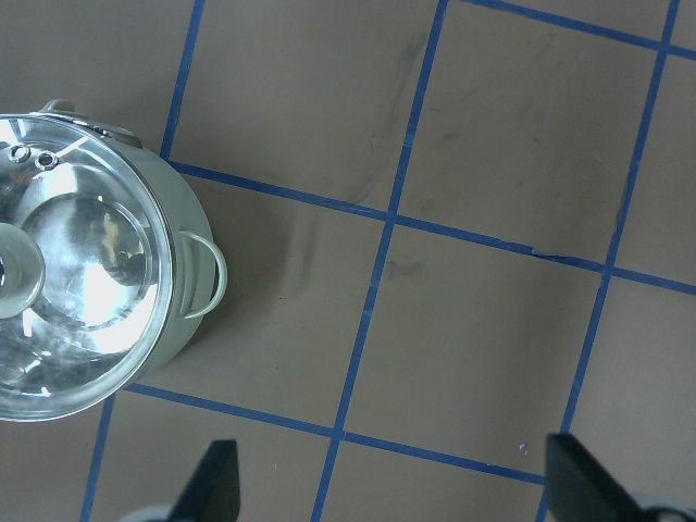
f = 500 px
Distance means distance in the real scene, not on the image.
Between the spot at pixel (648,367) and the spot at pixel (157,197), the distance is 51.8 cm.
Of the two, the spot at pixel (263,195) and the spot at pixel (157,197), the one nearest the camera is the spot at pixel (157,197).
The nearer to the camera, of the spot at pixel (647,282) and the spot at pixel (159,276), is the spot at pixel (159,276).
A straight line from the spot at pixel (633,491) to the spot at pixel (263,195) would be 51.1 cm long.
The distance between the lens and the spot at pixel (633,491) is 54.4 cm.
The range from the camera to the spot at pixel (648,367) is 53.7 cm.
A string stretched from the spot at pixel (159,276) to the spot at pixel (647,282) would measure 48.4 cm.
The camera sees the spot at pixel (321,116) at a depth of 51.8 cm.
